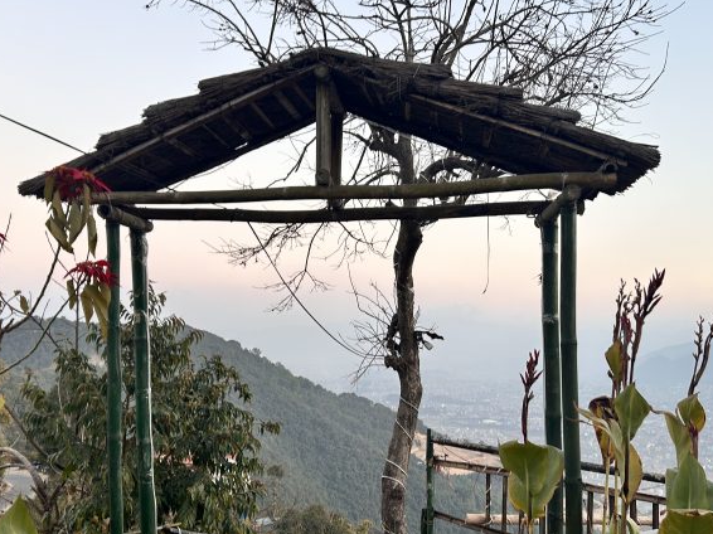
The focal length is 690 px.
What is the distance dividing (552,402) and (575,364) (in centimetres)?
17

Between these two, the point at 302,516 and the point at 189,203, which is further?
the point at 302,516

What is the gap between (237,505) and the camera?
8.27 meters

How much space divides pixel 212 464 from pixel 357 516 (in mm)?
15746

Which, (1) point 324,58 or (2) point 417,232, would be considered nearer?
(1) point 324,58

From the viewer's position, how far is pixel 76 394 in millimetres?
7743

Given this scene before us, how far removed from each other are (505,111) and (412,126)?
52cm

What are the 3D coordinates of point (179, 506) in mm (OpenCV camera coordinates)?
(-2048, 2774, 7848)

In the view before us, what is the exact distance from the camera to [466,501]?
2308 cm

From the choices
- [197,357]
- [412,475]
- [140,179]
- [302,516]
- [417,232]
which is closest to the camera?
[140,179]

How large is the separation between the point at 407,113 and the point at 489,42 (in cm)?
499

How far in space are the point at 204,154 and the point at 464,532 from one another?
20811mm

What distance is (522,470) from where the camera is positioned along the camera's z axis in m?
2.23

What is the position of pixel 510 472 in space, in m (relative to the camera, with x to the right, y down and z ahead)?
(0.52, 0.70, 2.32)

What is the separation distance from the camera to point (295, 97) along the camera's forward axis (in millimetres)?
3287

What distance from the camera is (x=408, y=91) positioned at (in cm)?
301

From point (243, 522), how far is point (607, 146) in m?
7.15

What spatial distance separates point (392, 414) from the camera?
3149 cm

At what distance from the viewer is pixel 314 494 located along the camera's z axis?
22.2m

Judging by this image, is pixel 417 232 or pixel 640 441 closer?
pixel 640 441

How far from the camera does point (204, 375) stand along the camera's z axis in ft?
27.6

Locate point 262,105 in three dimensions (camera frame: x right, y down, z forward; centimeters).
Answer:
(-44, -76, 330)

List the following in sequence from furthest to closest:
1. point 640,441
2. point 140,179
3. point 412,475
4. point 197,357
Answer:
1. point 412,475
2. point 197,357
3. point 140,179
4. point 640,441
